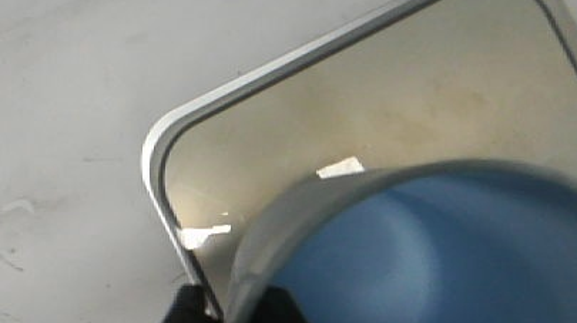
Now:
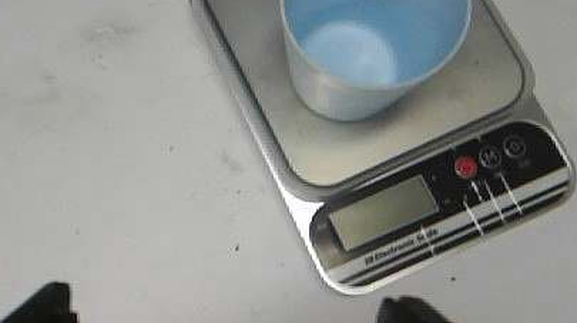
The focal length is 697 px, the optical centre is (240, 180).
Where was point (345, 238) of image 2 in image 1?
out of view
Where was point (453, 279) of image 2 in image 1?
out of view
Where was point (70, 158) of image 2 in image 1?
out of view
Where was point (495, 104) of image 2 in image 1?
out of view
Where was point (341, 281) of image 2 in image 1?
out of view
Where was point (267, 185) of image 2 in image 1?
out of view
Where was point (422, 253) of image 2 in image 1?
out of view
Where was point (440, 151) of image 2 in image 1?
out of view
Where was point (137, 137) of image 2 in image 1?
out of view
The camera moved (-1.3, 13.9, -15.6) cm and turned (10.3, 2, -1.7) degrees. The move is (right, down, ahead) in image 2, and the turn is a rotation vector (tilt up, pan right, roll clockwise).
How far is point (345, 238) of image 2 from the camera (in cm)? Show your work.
Match in image 1: out of view, so can't triangulate
Estimated depth ≈ 36.0 cm
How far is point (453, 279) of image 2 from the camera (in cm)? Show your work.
Match in image 1: out of view, so can't triangulate
Estimated depth ≈ 37.7 cm
